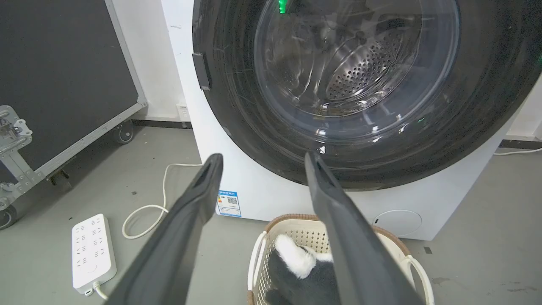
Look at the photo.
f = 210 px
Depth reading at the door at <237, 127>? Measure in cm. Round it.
40 cm.
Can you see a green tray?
No.
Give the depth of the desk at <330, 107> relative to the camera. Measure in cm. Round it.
No desk in this image.
